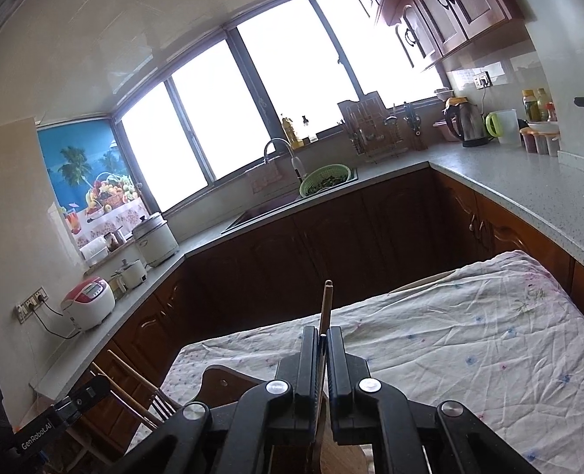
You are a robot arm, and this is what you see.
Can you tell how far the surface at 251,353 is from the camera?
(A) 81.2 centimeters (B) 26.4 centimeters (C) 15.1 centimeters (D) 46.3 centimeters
D

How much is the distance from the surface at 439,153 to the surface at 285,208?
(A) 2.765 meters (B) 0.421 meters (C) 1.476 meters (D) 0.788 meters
D

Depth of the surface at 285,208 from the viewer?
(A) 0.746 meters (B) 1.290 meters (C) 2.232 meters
B

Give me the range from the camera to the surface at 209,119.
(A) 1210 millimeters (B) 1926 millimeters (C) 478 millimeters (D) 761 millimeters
B

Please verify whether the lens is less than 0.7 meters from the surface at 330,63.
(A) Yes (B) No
B

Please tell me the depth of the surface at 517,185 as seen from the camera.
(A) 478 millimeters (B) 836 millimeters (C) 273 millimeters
A

